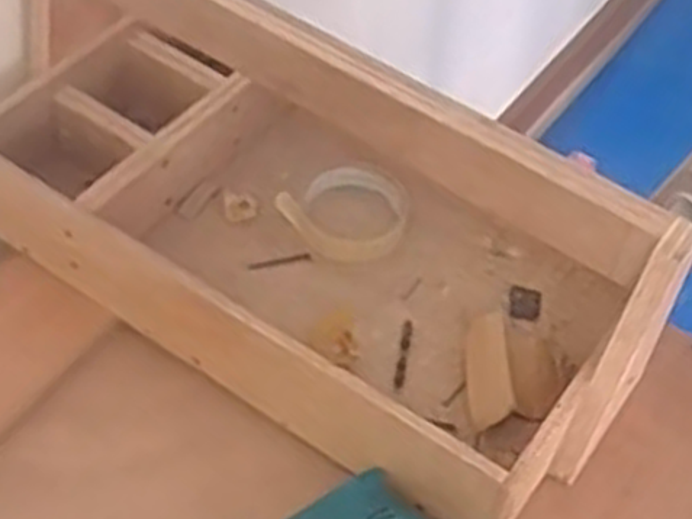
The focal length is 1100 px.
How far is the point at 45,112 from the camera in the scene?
2.754ft

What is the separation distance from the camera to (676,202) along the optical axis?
2.661 ft

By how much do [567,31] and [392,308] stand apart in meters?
1.210

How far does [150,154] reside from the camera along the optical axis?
0.802 metres

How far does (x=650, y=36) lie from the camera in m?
2.123

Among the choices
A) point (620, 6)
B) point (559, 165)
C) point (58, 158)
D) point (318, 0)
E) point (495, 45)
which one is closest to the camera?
point (559, 165)

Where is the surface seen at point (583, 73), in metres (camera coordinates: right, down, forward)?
(0.434, -0.340, 1.996)

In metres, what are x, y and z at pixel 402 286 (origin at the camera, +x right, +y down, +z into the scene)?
(0.042, 0.020, 0.824)

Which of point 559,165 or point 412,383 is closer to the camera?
point 559,165

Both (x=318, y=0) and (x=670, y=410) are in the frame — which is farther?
(x=318, y=0)

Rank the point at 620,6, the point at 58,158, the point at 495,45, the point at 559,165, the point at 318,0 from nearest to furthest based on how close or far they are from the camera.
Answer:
1. the point at 559,165
2. the point at 58,158
3. the point at 318,0
4. the point at 495,45
5. the point at 620,6

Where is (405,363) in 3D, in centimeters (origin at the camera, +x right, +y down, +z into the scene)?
(4.2, 7.4, 78.6)

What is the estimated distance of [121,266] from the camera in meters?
0.743

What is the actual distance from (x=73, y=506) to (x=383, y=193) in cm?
32.7

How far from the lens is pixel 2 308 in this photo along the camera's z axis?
82.4cm

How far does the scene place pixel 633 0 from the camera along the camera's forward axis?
2.018 meters

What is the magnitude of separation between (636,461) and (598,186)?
0.222 m

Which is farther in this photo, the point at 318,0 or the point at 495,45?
the point at 495,45

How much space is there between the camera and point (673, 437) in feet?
2.554

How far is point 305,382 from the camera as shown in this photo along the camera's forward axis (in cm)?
69.6

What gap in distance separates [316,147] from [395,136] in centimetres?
23.7

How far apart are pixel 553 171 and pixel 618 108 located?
1.420 m

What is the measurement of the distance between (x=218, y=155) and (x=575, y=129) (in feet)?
4.000
